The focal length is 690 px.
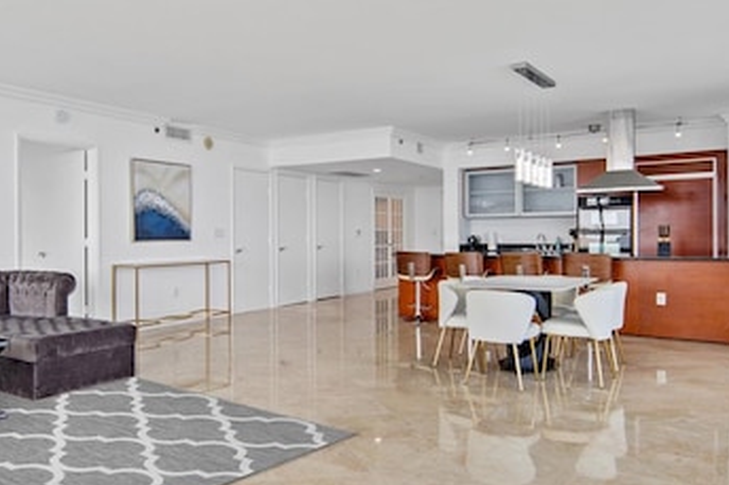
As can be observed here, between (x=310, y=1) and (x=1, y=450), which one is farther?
(x=310, y=1)

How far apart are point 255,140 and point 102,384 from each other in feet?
18.1

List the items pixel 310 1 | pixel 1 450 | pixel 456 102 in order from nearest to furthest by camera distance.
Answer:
pixel 1 450 < pixel 310 1 < pixel 456 102

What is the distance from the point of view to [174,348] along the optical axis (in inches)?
267

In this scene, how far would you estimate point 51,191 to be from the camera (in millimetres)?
7728

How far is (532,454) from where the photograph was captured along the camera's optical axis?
3.67 meters

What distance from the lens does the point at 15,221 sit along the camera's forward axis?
250 inches

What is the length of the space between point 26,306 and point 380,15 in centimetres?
372

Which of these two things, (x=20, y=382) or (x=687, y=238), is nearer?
(x=20, y=382)

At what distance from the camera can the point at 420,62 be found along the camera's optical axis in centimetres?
599

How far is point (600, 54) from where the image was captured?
5.97 metres

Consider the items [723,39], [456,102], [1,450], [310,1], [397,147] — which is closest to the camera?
[1,450]

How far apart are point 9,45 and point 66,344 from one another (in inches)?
90.2

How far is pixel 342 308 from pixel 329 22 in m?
6.13

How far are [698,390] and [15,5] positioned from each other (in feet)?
17.5

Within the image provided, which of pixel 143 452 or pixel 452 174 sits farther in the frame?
pixel 452 174

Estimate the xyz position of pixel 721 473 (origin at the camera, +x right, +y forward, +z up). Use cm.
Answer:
(167, 346, -111)

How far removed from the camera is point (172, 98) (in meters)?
7.11

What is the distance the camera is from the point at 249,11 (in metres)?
4.51

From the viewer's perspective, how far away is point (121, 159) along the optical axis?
25.3 feet

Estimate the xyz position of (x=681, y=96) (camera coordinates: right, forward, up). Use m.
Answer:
(3.19, 7.85, 1.46)

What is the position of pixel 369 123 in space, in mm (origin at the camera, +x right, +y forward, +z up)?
(23, 8956, 1455)

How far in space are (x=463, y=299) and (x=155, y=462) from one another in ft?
12.2
